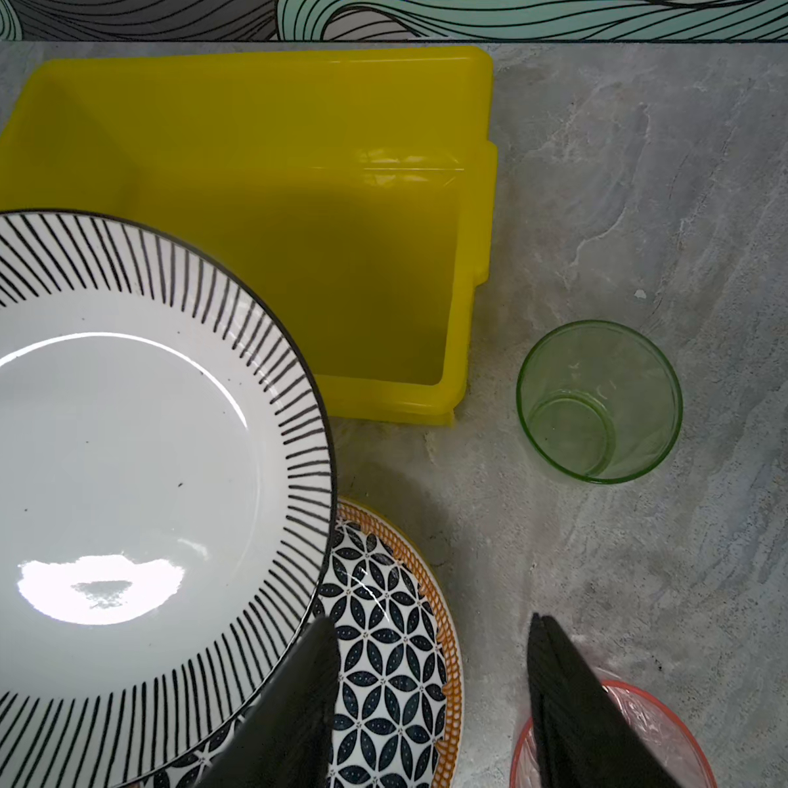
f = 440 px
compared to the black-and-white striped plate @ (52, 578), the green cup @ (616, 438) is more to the right in this shot.
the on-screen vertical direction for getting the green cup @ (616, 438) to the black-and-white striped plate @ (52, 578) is down
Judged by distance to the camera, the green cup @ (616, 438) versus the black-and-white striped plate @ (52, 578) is farther.
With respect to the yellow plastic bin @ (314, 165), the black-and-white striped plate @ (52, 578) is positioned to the left in the frame.
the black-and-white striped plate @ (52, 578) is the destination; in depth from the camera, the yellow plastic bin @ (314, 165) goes closer
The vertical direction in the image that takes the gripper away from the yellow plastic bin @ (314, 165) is down.
